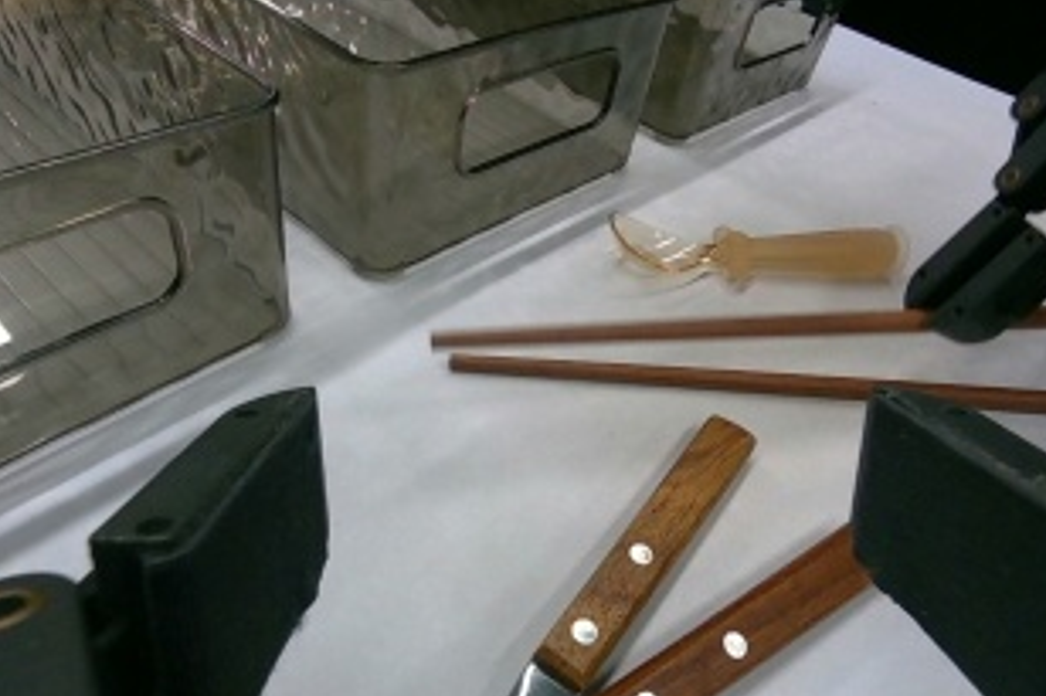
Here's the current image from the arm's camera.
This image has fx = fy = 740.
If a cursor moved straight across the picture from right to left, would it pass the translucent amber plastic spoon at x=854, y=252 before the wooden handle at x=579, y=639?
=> yes
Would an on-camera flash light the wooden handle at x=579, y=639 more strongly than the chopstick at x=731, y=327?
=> yes
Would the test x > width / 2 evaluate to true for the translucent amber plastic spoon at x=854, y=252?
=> yes
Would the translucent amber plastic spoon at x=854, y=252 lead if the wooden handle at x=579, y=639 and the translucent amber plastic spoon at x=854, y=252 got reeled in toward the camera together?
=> no
